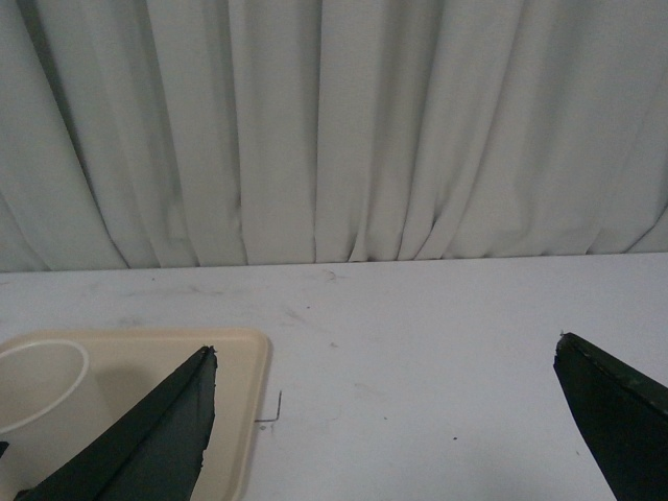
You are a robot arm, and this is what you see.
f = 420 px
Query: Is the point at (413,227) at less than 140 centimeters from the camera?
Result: yes
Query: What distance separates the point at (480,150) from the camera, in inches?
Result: 20.4 inches
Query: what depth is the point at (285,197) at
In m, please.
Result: 0.554 meters
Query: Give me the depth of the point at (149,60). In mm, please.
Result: 448 millimeters
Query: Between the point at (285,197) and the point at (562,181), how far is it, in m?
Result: 0.374 meters
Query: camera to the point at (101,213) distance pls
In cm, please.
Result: 55.3 centimeters
